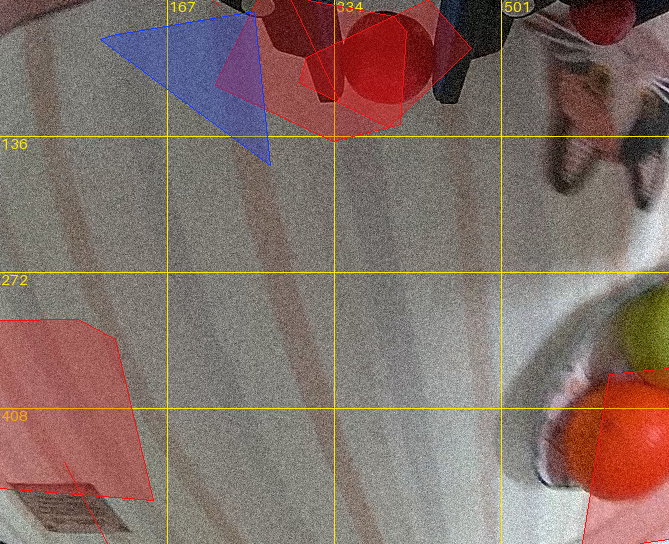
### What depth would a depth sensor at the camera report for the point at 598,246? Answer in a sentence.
The camera is 21.1 centimetres from the point at 598,246.

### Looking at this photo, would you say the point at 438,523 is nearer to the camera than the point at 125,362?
no

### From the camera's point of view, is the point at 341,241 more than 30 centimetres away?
no

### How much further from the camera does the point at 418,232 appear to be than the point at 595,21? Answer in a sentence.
I'd say 7.9 centimetres.

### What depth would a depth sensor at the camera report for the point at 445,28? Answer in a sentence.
The depth is 8.4 centimetres.

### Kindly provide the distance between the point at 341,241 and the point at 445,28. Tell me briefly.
Best guess: 11.1 centimetres.

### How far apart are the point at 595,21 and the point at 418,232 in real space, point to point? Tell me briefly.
Best guess: 11.4 centimetres.

